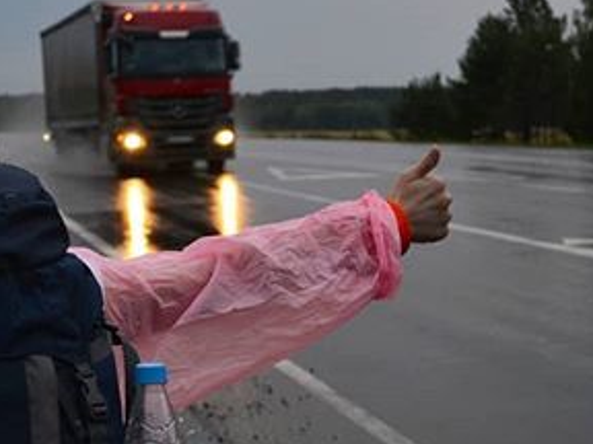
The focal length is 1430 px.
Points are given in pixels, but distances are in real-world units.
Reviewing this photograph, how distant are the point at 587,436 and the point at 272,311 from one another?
13.8 feet

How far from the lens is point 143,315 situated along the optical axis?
7.77 feet

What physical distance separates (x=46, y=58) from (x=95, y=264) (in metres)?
40.9

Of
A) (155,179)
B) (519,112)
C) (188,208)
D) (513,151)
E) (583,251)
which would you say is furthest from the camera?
(519,112)

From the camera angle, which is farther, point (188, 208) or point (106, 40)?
point (106, 40)

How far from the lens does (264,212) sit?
1933 cm

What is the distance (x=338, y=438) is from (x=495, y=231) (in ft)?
30.9

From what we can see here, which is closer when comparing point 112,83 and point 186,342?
point 186,342

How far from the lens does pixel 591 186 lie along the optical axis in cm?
2289

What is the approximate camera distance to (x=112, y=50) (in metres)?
30.0

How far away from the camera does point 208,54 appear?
98.6 ft

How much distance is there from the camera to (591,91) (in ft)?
155

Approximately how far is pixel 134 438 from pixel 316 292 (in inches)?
19.5

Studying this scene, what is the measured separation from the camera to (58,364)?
73.4 inches

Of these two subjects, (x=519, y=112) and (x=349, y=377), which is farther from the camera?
(x=519, y=112)

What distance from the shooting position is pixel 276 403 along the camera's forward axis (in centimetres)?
731

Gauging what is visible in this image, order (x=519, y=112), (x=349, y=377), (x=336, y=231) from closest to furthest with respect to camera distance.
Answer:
(x=336, y=231) → (x=349, y=377) → (x=519, y=112)

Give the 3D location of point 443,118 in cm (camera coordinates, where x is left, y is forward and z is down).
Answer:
(-728, 7027, -514)

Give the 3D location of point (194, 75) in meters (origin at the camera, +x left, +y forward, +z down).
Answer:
(2.12, 29.97, -3.07)

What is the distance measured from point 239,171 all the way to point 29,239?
29887mm

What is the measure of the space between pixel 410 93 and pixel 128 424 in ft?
239

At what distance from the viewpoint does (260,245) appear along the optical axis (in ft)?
7.87

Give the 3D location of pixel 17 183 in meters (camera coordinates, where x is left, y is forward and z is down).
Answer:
(0.37, 1.91, -0.05)
